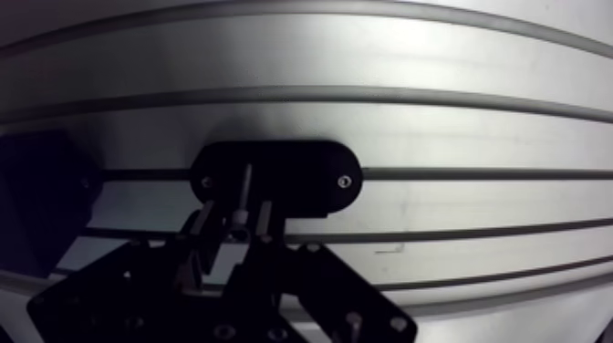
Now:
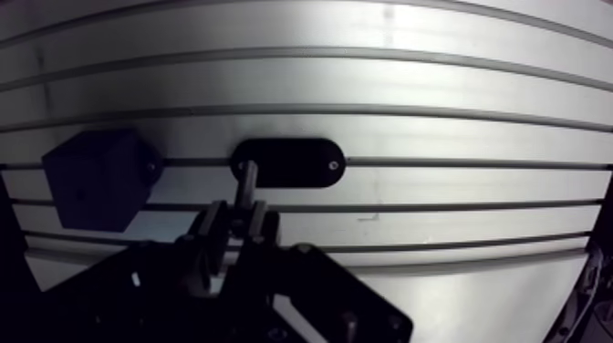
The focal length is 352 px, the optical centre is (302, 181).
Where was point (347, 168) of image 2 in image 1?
[364, 183]
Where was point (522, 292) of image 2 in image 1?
[564, 324]
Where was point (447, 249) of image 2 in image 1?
[487, 282]
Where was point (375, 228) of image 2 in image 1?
[398, 262]
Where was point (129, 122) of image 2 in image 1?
[58, 121]
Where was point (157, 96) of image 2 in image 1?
[88, 82]
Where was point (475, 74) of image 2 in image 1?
[544, 50]
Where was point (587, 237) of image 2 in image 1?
out of view
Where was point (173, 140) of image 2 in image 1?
[114, 145]
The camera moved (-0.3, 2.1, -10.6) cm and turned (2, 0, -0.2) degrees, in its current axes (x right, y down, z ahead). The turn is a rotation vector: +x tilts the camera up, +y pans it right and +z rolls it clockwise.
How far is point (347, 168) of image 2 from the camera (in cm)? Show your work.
Same point in image 1: (364, 183)
Lens distortion: small
Without the rotation = (364, 183) rotated by (-2, 0, 0.2) degrees = (364, 196)
Shift in y = 196 − 168 = 28 px
Pixels from centre = 196 − 181 = 15 px
Depth = (focal length × move down − pixels from centre × move ahead) / shift = (352 × 2.1 − 15 × (-10.6)) / 28 = (739.2 − (-159)) / 28 = 898.2 / 28 = 32.1 cm
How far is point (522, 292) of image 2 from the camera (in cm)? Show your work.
Same point in image 1: (564, 324)
Lens distortion: too large to triangulate
Depth ≈ 38.3 cm
